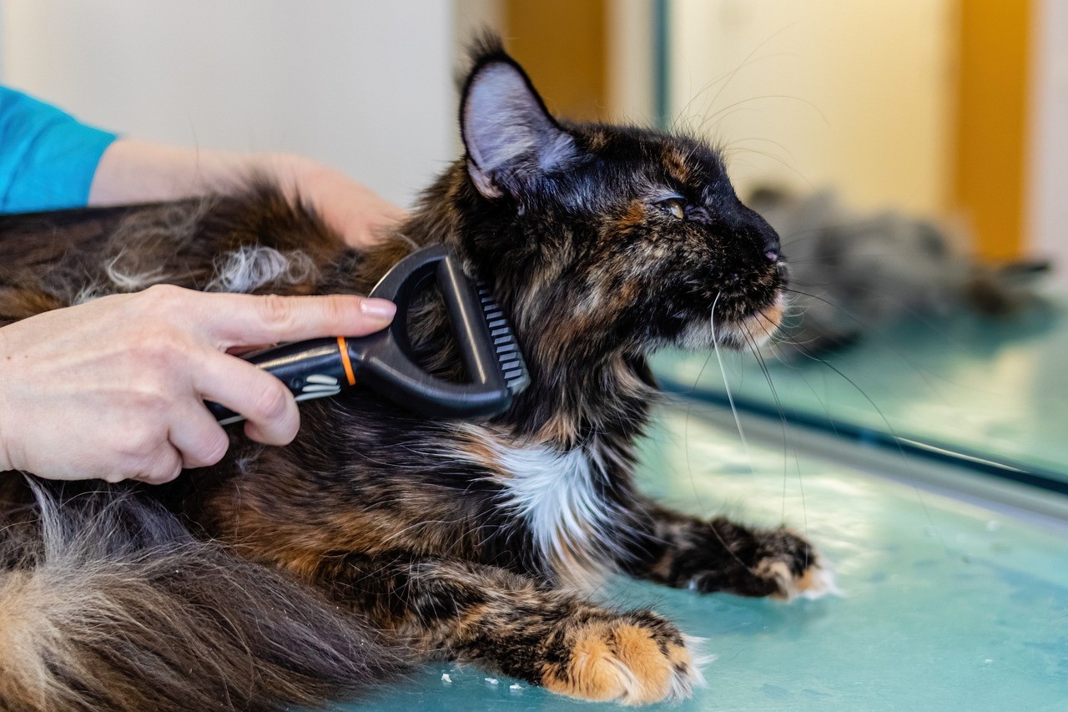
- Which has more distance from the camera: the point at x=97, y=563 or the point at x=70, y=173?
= point at x=70, y=173
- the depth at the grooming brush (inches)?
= 25.4
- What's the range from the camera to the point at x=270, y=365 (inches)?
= 25.2
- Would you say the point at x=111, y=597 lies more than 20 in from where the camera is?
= Yep
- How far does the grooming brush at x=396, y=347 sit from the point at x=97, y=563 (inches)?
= 6.5
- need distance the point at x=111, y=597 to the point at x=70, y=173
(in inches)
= 13.9
